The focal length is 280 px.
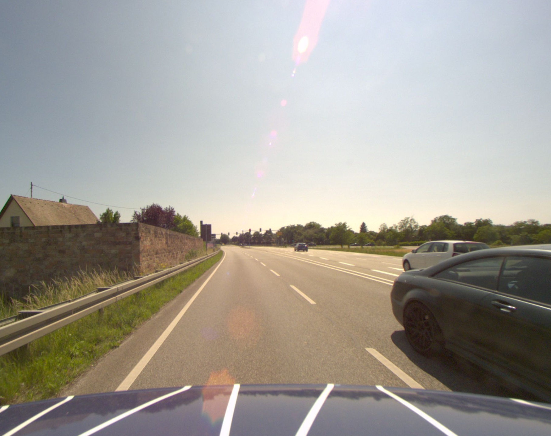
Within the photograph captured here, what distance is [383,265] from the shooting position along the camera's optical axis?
19738 millimetres

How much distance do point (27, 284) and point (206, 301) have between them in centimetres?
811

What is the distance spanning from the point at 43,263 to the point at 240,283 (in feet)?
25.6

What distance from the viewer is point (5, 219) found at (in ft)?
91.0

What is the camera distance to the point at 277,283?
11.1 m

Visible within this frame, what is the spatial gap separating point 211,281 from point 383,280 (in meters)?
8.50

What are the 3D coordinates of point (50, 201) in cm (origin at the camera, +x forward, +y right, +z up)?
(3186, -2866, 225)

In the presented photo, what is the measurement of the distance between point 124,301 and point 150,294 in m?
2.48

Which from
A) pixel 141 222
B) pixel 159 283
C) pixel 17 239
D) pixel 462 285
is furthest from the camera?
pixel 141 222

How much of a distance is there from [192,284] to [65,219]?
101 ft

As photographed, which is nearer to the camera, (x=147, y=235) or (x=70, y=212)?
(x=147, y=235)

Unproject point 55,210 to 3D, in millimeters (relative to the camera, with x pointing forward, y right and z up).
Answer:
(31188, -27432, 1025)

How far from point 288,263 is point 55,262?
14.5 metres

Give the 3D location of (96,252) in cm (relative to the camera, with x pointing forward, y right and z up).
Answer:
(917, -652, -122)

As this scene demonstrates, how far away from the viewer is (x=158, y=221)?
31896 millimetres

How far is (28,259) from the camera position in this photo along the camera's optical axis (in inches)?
378

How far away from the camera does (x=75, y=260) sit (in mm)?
9219

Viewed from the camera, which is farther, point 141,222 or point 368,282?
point 141,222

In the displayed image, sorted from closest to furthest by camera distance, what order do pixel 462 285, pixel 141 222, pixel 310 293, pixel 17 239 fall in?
pixel 462 285 → pixel 310 293 → pixel 17 239 → pixel 141 222

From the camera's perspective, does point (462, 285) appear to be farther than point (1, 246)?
No

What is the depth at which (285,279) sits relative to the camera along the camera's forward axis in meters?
12.3

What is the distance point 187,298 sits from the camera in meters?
8.24

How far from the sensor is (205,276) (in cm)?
1377
